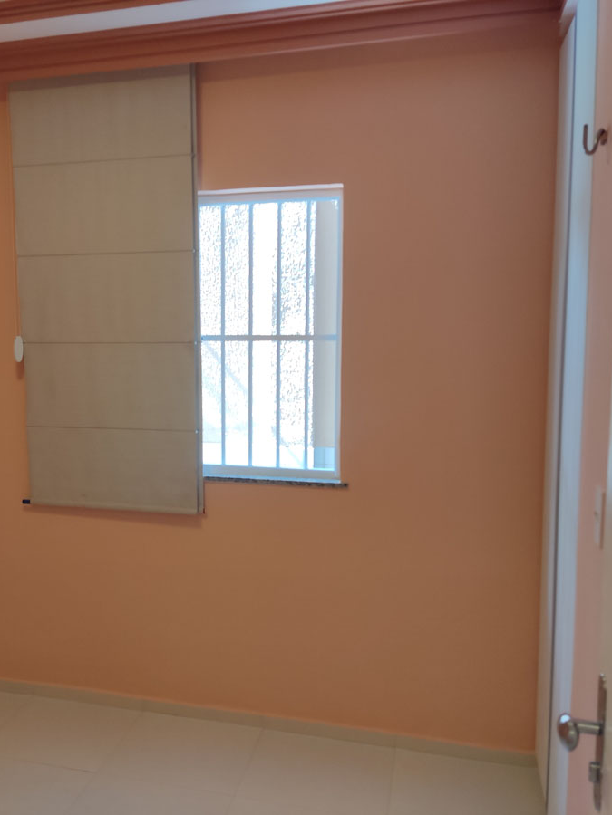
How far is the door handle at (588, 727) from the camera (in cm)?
99.0
